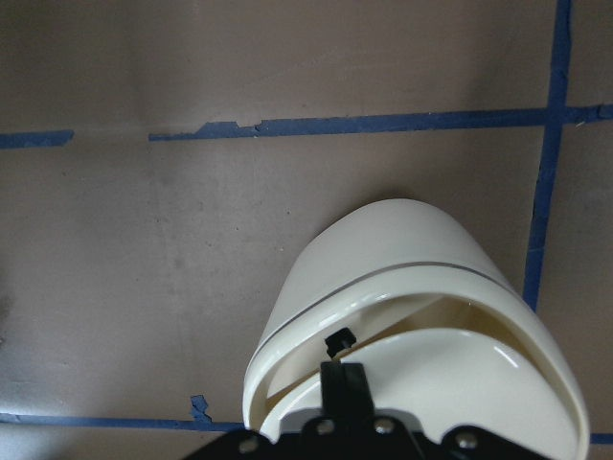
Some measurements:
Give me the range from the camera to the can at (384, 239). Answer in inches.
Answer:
Its depth is about 8.2 inches.
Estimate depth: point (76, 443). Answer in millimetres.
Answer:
About 392 millimetres.
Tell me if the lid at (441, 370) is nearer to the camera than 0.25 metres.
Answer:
yep
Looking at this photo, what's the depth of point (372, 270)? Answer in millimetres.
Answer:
Maybe 181 millimetres.
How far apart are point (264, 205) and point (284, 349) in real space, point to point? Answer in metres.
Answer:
Roughly 0.136 metres.
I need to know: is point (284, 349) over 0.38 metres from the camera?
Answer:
nope
